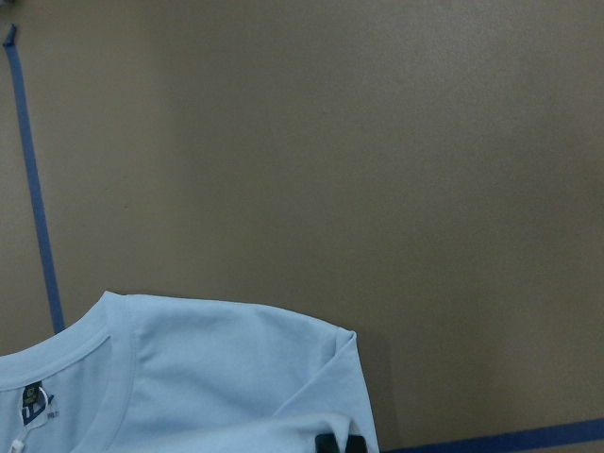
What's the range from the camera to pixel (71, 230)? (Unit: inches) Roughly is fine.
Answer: 12in
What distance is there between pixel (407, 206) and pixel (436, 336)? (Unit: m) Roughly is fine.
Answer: 0.07m
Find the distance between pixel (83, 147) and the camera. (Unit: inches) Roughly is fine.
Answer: 12in
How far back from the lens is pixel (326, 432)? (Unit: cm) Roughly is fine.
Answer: 17cm
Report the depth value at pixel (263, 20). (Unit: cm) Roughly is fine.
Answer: 28cm
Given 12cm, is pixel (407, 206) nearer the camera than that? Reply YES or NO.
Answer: NO
